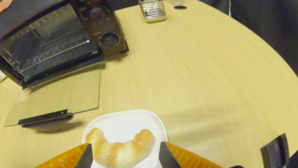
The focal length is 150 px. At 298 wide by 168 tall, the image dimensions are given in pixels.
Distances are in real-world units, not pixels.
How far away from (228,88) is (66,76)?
1.194 ft

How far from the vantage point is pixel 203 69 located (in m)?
0.27

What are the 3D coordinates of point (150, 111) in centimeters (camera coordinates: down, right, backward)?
(5.0, 0.3, -22.5)

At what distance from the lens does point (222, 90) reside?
0.749ft

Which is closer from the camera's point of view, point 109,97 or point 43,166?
point 43,166

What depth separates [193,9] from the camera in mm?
469

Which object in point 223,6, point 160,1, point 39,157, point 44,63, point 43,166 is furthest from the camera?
point 223,6

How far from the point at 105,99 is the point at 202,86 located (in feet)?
0.59

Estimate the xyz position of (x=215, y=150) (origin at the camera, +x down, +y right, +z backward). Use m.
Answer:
(0.102, 0.099, -0.166)

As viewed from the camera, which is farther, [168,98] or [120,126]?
[168,98]

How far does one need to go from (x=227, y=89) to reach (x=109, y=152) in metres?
0.22

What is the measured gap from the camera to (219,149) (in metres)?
0.17

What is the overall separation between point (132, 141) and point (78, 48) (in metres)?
0.26

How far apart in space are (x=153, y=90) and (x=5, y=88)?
0.60 m

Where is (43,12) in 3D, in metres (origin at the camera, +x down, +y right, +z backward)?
(-0.161, -0.188, -0.181)

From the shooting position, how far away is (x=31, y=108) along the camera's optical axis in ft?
0.86

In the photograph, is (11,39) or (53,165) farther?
(11,39)

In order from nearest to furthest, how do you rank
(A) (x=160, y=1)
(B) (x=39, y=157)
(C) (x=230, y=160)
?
(C) (x=230, y=160)
(B) (x=39, y=157)
(A) (x=160, y=1)

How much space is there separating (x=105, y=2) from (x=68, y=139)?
29.6 cm

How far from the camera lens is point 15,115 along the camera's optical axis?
0.25 m

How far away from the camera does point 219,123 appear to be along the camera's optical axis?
192 mm

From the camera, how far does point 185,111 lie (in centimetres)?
21.6

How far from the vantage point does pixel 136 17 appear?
0.48 m
